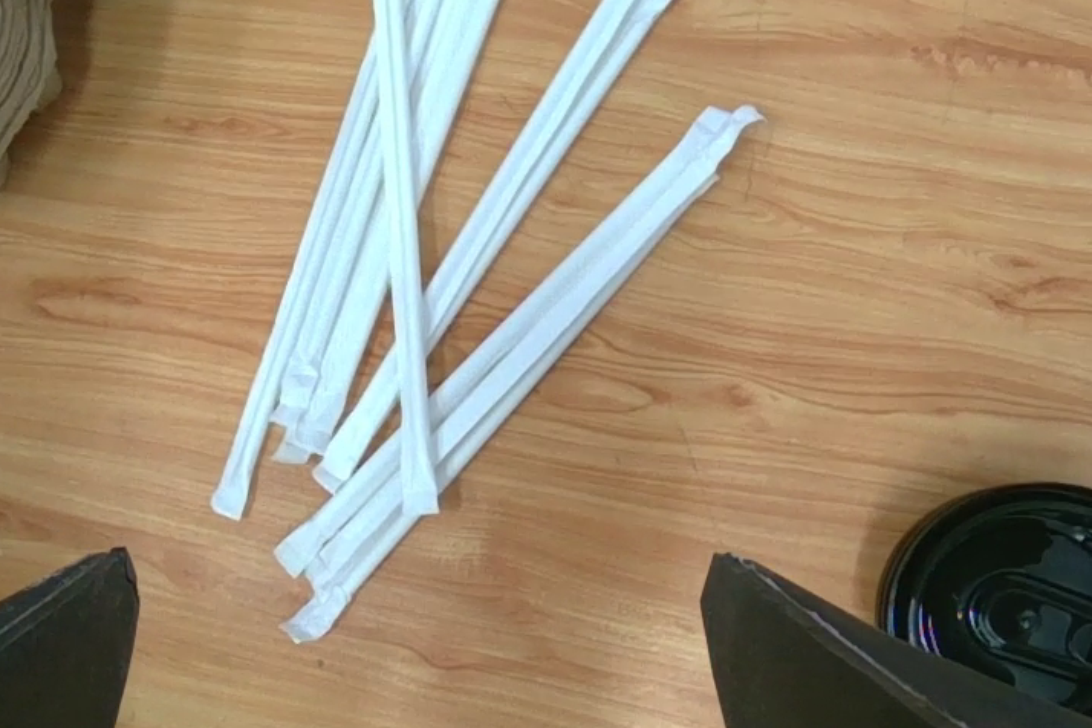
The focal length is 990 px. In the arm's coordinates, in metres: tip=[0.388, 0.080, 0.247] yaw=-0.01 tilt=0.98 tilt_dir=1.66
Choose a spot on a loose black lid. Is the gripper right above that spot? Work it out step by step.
Loose black lid: at (1053, 604)
Spot straight below the gripper: (521, 558)
Offset right in the picture ~ 0.172 m
Offset up in the picture ~ -0.017 m
Picture right, in the arm's axes = (cos(yaw), sin(yaw)) = (cos(-0.01), sin(-0.01)) = (1.000, -0.010)
Picture up, in the arm's axes = (-sin(yaw), cos(yaw)) = (0.010, 1.000)
Move = offset right * picture right + offset up * picture up = 0.172 * (1.000, -0.010) + (-0.017) * (0.010, 1.000) = (0.172, -0.019) m
New position = tip + move = (0.388, 0.080) + (0.172, -0.019) = (0.560, 0.061) m
Length of the move = sqrt(0.172**2 + (-0.019)**2) = 0.173 m
Lined up (within 0.02 m)? 0.173 >= 0.02, so no
